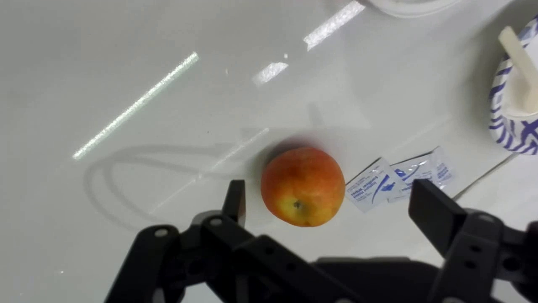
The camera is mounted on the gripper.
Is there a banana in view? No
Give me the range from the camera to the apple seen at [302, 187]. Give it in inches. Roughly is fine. approximately 10in
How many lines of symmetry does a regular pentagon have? A regular pentagon has five lines of symmetry.
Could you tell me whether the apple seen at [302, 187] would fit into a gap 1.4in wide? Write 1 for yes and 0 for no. 0
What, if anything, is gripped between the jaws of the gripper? Nothing
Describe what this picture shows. Black gripper jaws are open over a shiny white surface with a round red-orange fruit, small white and blue packets, and part of a blue-and-white patterned container at the right edge.
